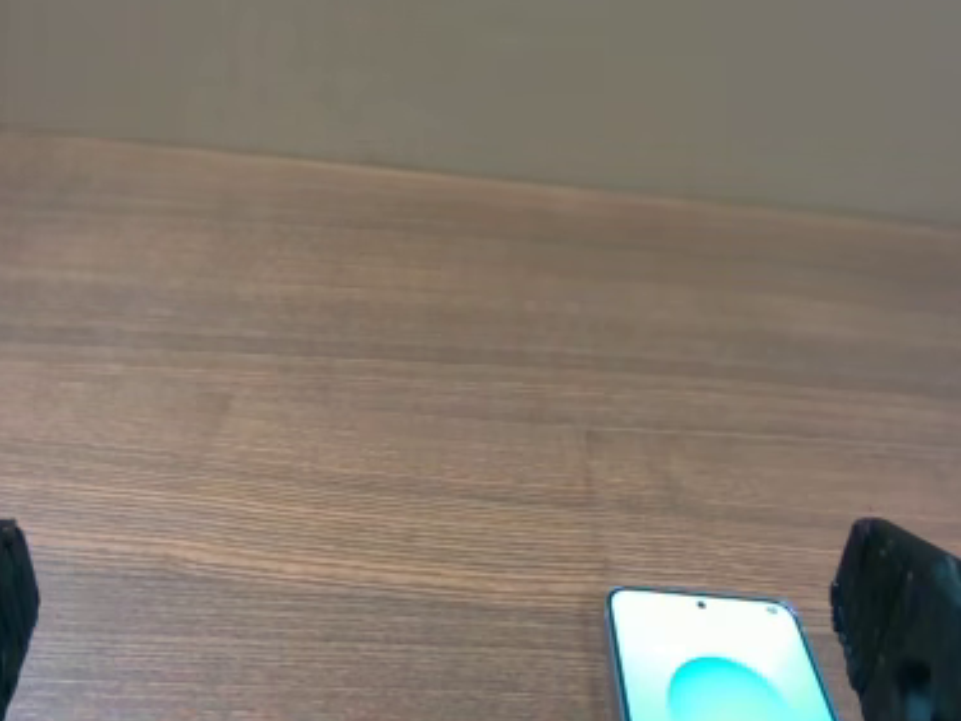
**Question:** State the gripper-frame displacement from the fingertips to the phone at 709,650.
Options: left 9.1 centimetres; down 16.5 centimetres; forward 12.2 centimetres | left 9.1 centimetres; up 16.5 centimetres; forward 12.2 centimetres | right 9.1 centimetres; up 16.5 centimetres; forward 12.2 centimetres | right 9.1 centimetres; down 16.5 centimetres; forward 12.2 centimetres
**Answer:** right 9.1 centimetres; down 16.5 centimetres; forward 12.2 centimetres

